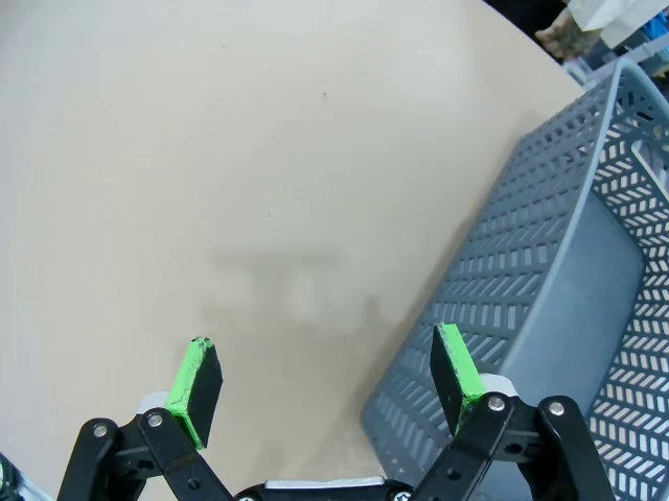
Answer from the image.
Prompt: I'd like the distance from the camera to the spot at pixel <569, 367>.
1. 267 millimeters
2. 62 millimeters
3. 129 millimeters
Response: 1

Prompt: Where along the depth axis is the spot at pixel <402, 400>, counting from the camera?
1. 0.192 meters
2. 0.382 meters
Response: 1

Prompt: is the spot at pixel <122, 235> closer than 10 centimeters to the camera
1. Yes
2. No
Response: 2

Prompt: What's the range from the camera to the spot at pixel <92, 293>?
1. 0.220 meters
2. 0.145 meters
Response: 1

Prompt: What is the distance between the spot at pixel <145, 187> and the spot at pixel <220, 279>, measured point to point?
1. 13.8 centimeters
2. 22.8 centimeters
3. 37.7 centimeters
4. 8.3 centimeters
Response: 4

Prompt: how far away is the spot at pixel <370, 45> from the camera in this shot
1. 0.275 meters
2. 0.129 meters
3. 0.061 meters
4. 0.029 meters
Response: 1

